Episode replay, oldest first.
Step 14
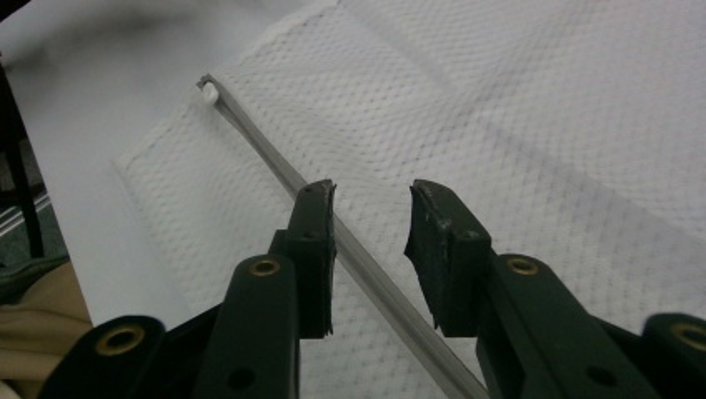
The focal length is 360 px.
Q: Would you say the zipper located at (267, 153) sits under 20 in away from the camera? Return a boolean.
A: true
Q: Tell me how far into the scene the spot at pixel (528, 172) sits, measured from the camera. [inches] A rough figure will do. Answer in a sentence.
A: It's about 7 in away.
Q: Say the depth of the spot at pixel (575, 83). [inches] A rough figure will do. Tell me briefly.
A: Roughly 8 in from the viewpoint.
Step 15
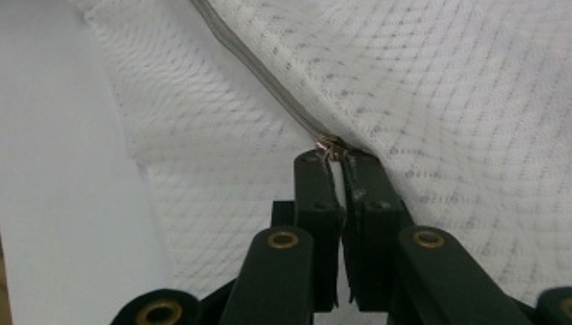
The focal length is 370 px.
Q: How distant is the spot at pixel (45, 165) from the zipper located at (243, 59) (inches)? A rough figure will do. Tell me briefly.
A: Somewhere around 5 in.
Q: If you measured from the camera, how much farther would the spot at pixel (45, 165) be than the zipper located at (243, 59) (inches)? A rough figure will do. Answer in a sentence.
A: The gap is 2 in.
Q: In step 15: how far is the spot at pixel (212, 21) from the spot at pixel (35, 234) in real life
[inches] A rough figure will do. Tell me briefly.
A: Close to 5 in.
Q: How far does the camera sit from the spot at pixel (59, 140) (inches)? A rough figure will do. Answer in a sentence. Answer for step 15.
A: The depth is 8 in.
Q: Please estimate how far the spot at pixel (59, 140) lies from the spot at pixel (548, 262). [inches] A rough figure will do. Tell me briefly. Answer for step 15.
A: Just about 9 in.
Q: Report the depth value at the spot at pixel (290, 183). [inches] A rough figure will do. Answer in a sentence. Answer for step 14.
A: I'd estimate 8 in.
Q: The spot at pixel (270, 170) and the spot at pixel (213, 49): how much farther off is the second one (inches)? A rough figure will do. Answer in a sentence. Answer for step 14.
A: The spot at pixel (213, 49) is farther by 3 in.
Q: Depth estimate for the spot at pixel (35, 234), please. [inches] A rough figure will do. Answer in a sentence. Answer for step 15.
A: It's 7 in away.
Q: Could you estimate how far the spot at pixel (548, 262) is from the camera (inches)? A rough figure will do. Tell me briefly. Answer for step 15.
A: 4 in.
